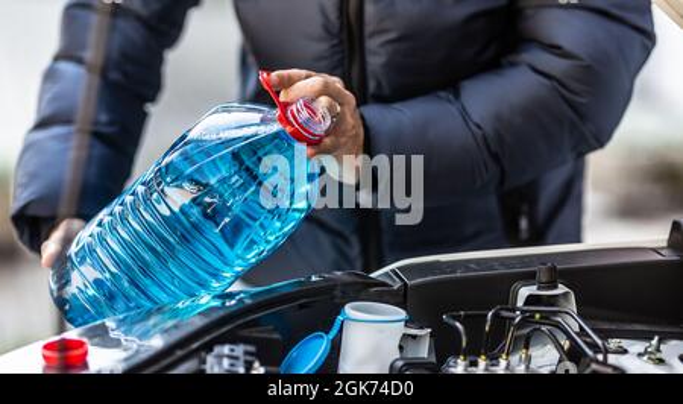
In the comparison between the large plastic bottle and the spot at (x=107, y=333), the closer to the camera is the spot at (x=107, y=333).
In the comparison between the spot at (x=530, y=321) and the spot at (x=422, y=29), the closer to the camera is the spot at (x=530, y=321).
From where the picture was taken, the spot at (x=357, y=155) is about 48.5 inches away.
